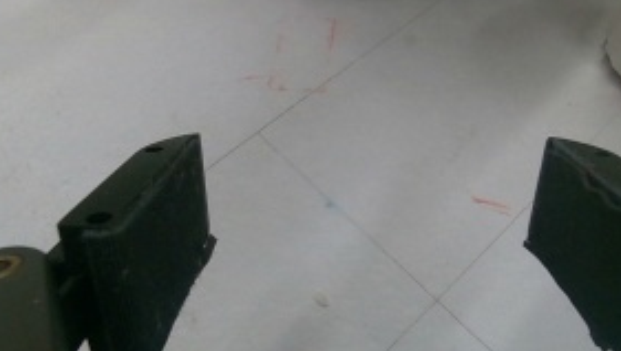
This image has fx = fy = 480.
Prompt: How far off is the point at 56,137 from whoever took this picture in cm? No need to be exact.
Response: 19 centimeters

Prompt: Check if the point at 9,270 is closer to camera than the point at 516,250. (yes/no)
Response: yes

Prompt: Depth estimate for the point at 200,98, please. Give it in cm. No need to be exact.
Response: 20 centimeters

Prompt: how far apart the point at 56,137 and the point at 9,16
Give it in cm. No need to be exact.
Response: 8 centimeters

